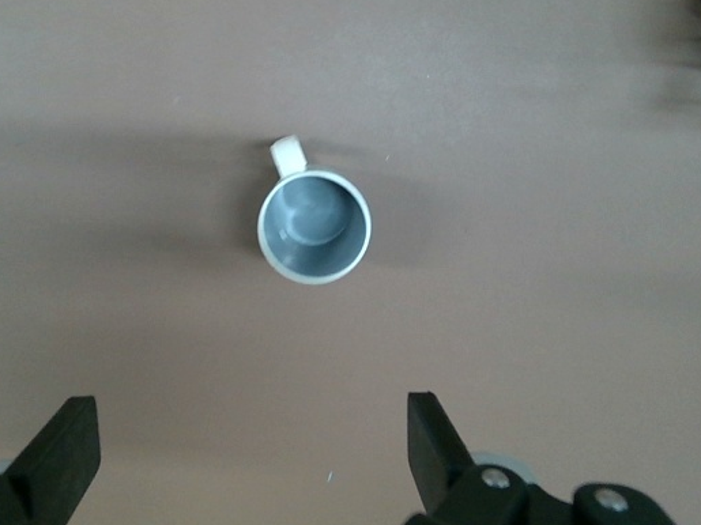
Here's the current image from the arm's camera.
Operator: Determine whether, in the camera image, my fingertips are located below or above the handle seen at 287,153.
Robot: below
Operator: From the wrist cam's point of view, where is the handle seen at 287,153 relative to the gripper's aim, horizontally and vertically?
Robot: 1.2 centimetres to the right, then 7.5 centimetres up
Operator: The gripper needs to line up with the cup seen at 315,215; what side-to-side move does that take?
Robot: 3.6 centimetres to the right
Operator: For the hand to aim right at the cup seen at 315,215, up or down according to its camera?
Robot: up
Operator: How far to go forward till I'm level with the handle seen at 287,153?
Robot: 29.0 centimetres
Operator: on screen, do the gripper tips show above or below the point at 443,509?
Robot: above
